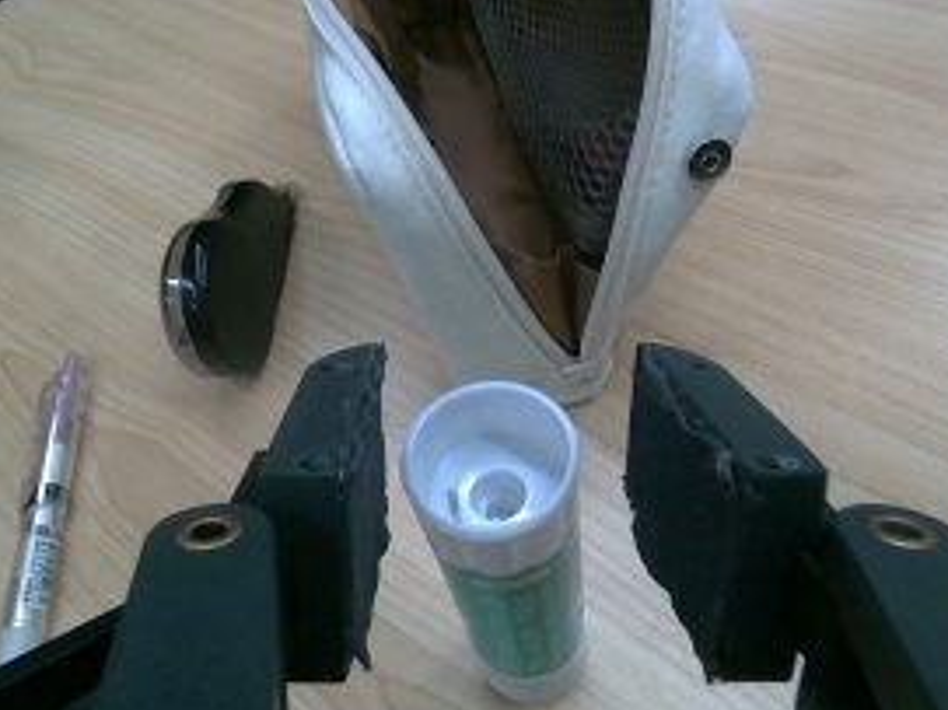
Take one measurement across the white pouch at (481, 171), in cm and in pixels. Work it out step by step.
Physical size ~ 7.9 cm
Edge pixels: (344, 171), (718, 171)
Size in the image = 718 - 344 = 374 px
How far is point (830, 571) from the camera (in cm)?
6.9
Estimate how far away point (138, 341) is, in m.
0.27
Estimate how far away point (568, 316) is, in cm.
19.2
